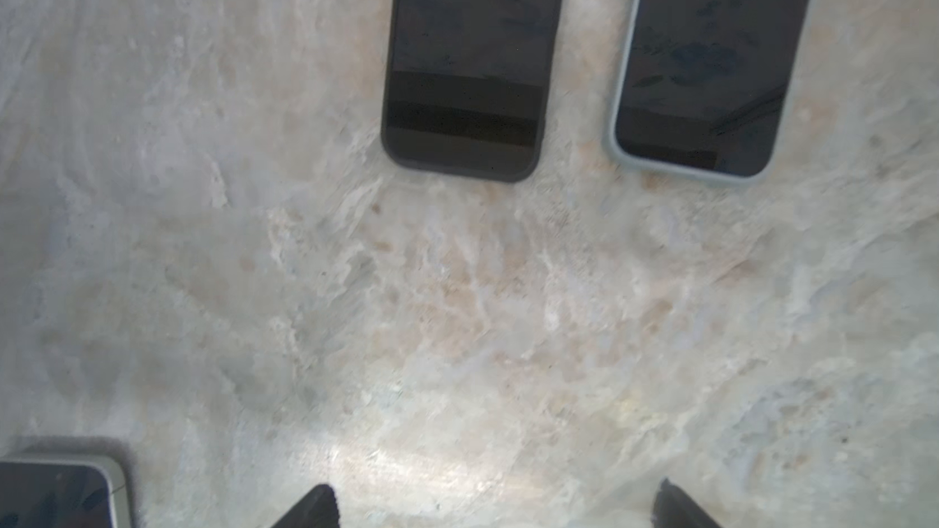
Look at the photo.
Would a rightward sideways sweep of the gripper, in the camera's view, be the direction that could clip the light-cased phone at 708,65?
Yes.

If the light-cased phone at 708,65 were pushed sideways toward the image's middle, would it go right or left?
Left.

